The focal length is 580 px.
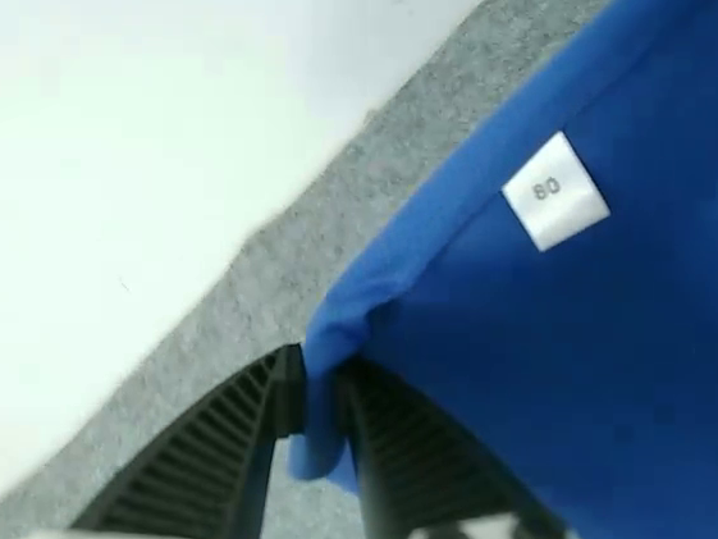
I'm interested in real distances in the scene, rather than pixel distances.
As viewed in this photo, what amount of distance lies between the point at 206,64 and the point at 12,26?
0.260 feet

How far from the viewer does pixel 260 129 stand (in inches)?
12.20

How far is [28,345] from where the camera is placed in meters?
0.343

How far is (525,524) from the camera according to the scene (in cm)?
8.0

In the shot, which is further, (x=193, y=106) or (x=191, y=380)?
(x=191, y=380)

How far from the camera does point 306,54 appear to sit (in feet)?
0.949

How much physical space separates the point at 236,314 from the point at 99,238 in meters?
0.090

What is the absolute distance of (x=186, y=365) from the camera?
37.0 centimetres

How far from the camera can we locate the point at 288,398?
117mm

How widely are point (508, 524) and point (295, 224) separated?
0.916ft

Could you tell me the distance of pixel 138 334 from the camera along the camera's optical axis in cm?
37.9

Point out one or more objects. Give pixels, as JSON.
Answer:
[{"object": "white neck tag", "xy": [553, 193]}]

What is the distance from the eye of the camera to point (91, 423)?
1.360 ft

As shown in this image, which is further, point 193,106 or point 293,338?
point 293,338

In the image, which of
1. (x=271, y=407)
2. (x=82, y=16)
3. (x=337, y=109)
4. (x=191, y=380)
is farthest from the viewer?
(x=191, y=380)

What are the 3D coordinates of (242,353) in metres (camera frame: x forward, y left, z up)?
(0.344, 0.070, -0.050)

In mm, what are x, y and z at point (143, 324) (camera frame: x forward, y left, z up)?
(375, 140, -36)

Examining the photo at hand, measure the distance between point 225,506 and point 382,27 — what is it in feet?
0.879
